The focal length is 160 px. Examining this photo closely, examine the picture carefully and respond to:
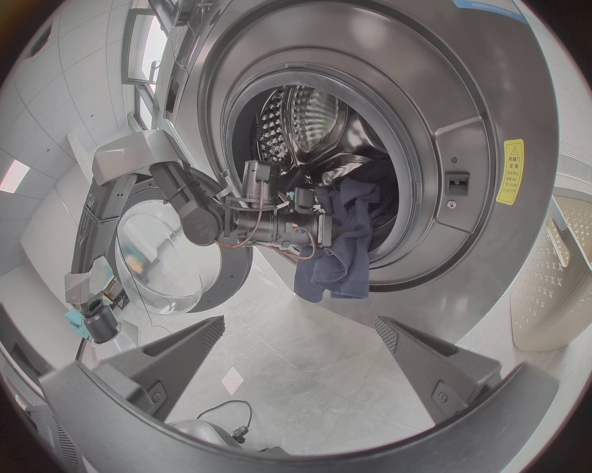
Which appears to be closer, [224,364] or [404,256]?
[404,256]

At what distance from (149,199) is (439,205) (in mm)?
501

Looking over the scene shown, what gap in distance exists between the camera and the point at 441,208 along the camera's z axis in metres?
0.124

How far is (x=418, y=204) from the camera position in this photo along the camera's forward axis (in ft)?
0.453

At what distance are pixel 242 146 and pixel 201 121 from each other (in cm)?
10.4

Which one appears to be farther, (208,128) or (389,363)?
(389,363)

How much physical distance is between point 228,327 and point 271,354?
293mm

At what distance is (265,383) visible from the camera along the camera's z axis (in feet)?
1.385

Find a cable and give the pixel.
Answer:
[251,411]

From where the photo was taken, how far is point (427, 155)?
0.346 feet

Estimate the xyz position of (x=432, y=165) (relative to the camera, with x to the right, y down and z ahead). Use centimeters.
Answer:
(11.9, -6.2, 10.7)

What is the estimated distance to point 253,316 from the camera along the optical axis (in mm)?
679

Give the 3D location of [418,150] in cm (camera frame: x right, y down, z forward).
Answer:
(10.4, -7.3, 10.8)

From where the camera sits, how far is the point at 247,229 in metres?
0.202

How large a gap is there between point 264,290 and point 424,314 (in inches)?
27.22

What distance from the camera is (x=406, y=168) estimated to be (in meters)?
0.124

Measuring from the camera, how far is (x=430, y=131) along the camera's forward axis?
0.091 m

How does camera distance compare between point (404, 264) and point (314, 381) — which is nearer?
point (404, 264)
